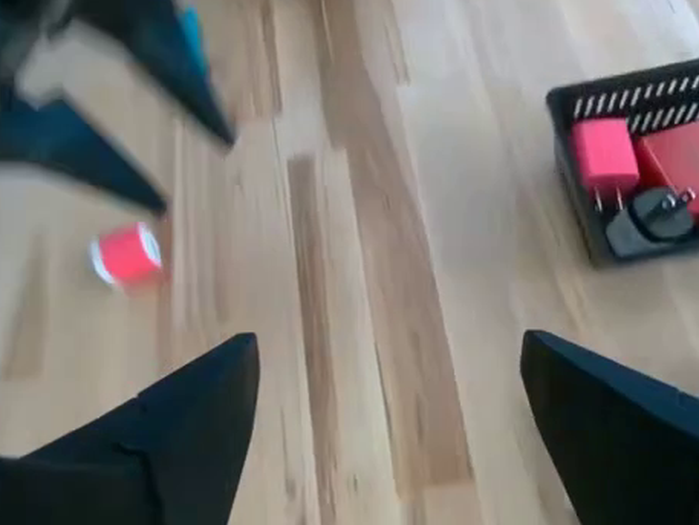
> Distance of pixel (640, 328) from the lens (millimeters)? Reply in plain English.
Its depth is about 285 mm.
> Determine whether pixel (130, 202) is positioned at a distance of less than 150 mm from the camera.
No.
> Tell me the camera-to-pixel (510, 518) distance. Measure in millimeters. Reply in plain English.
260 mm from the camera.
